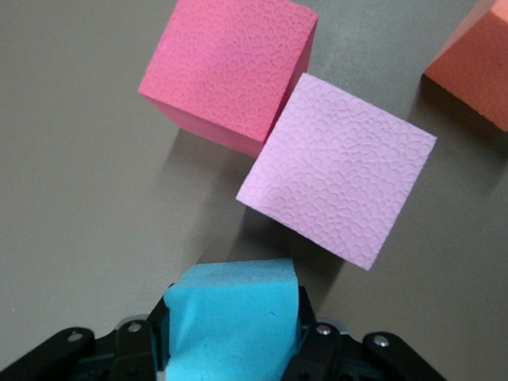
**Viewing this image upside down (turned, not mirrored), which side of the orange block located at (470, 67) is the pink block located at (334, 174) on, left or right?**
Right.

**With the origin at the light blue block located at (233, 315) and x increasing to the right in the image, is the orange block located at (470, 67)'s x coordinate positive or negative?**
Positive.

**Going sideways from the right border of the picture to the pink block located at (334, 174), would the path cross the light blue block located at (233, 315)'s horizontal position?**
No.

**If pixels are streamed from the bottom row upward, does the pink block located at (334, 174) arrive after the light blue block located at (233, 315)?**
Yes.

